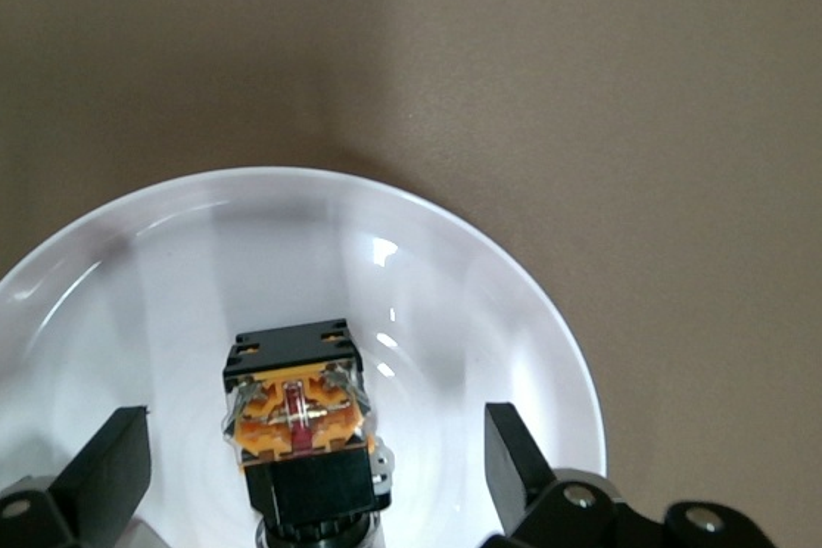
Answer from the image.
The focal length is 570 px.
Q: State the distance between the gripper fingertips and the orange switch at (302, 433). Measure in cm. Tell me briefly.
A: The orange switch at (302, 433) is 2.6 cm away.
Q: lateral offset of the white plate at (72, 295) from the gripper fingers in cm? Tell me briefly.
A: Maybe 6.5 cm left.
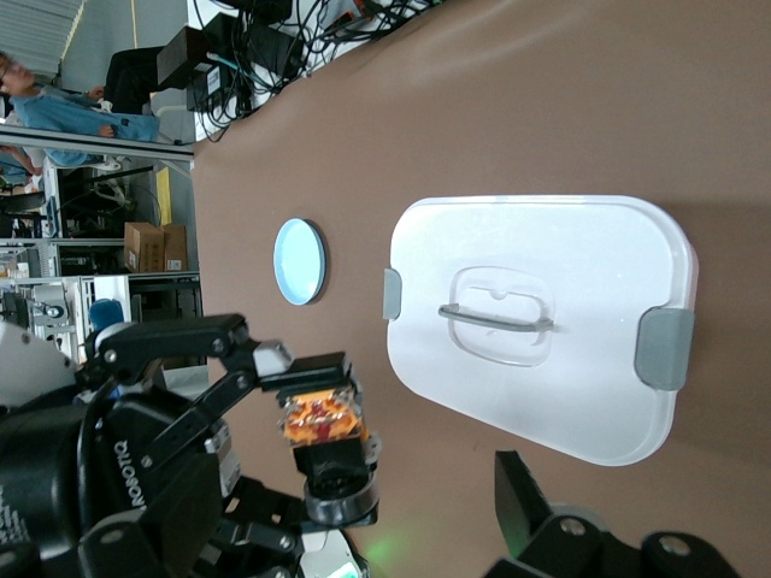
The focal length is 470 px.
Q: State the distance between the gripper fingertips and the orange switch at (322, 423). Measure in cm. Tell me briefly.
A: The orange switch at (322, 423) is 5.0 cm away.
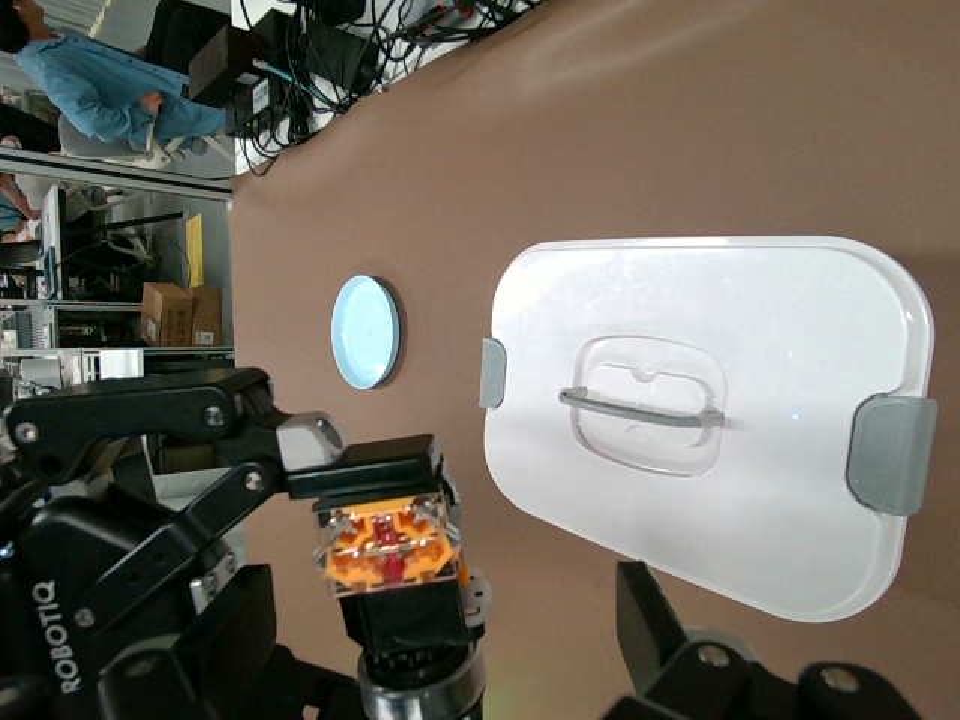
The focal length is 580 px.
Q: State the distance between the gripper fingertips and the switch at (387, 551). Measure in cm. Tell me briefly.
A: The switch at (387, 551) is 2.1 cm away.
